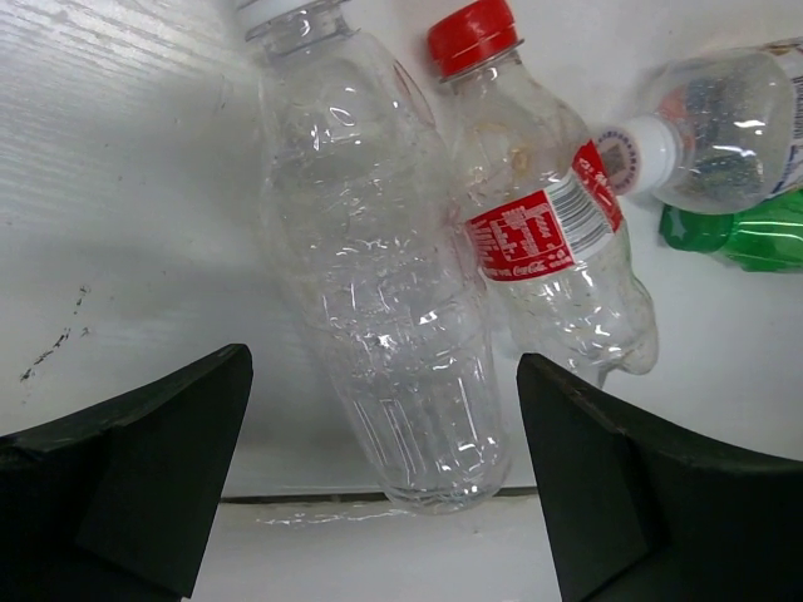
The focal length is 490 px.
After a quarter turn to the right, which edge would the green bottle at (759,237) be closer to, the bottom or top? bottom
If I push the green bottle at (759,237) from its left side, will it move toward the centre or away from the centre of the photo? away from the centre
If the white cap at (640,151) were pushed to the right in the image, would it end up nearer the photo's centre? no
